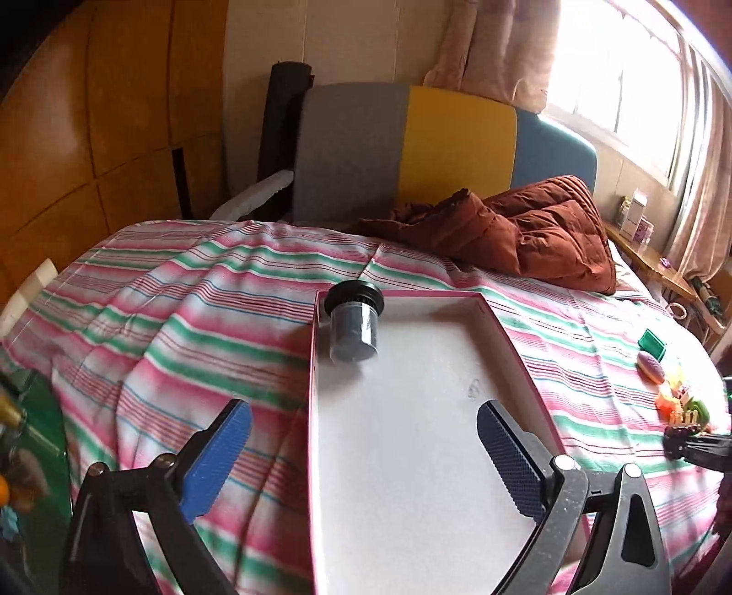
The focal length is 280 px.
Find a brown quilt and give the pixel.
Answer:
(525,228)

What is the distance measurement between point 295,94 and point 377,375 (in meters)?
1.115

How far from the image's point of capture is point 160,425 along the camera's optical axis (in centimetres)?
19.3

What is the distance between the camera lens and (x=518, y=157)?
0.733 m

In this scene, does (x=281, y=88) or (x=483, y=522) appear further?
(x=281, y=88)

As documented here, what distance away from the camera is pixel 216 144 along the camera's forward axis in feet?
3.295

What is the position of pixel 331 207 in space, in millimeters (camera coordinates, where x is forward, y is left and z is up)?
(948, 115, 402)

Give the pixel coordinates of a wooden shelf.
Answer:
(654, 257)

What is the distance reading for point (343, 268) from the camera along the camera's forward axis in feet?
1.253

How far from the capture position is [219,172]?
1097mm

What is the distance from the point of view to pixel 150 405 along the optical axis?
0.671 ft

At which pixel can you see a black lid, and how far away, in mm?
[354,290], 258 mm

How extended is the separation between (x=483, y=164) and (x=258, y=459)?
3.231 ft

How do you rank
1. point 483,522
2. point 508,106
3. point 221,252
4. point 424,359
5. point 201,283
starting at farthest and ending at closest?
1. point 508,106
2. point 221,252
3. point 201,283
4. point 424,359
5. point 483,522

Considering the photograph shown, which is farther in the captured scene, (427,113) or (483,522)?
(427,113)

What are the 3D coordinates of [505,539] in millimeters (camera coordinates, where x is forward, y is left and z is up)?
(138, -104, -160)

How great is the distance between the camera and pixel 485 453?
19.4 centimetres

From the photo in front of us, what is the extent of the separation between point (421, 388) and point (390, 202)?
80.7 cm

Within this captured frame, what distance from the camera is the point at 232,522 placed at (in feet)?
0.459

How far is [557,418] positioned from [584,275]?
333mm
